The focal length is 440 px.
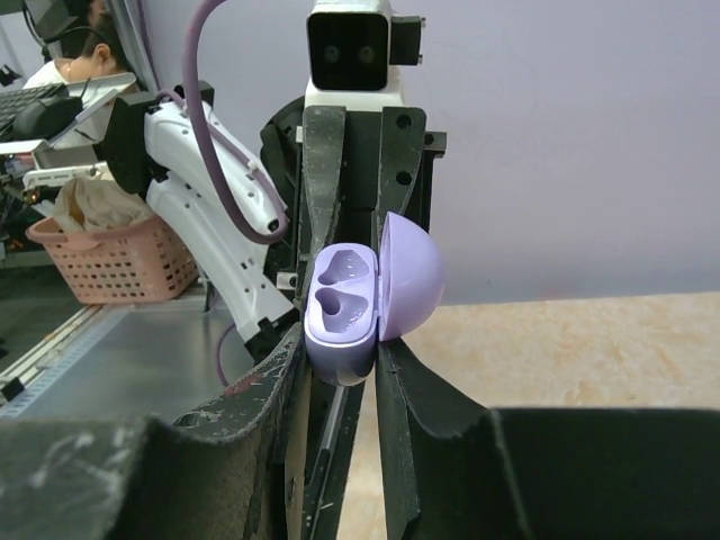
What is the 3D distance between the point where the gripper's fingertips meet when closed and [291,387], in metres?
0.053

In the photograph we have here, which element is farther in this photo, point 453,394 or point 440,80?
point 440,80

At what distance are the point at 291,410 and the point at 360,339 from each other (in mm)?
34

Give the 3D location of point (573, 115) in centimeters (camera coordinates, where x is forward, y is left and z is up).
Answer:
(61.9, -30.2, 22.4)

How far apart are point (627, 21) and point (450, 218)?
34.4 cm

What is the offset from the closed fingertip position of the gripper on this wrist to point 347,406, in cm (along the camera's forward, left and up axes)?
(41.3, 1.3, -14.9)

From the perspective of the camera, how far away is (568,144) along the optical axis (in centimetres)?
63.8

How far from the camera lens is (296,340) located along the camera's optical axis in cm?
12.6

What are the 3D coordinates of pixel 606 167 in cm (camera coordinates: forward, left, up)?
(64.5, -36.5, 15.7)

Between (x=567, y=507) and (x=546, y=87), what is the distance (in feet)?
2.248

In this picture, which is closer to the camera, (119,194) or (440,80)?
(440,80)

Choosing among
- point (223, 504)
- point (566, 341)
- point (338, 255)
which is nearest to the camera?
point (223, 504)

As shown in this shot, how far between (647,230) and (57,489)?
0.806 meters

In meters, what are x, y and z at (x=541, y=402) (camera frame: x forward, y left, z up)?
(0.512, -0.213, -0.150)

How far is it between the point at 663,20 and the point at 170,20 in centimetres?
67.0

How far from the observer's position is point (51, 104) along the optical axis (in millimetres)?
574

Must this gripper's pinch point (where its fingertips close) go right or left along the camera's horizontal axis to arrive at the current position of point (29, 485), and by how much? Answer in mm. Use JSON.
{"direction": "left", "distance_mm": 19}

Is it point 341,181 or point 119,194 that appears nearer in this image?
point 341,181

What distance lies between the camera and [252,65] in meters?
0.652

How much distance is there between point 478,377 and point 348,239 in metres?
0.407

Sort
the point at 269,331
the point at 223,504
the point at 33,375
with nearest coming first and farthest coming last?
the point at 223,504 < the point at 269,331 < the point at 33,375

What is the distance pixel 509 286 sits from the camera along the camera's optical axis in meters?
0.763

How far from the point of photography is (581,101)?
609 millimetres

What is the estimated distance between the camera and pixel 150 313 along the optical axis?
33.35 inches

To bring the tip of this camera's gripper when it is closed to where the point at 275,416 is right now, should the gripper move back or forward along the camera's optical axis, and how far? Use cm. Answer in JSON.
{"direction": "back", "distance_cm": 7.1}

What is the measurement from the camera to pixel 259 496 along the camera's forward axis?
61mm

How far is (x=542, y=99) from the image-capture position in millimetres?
616
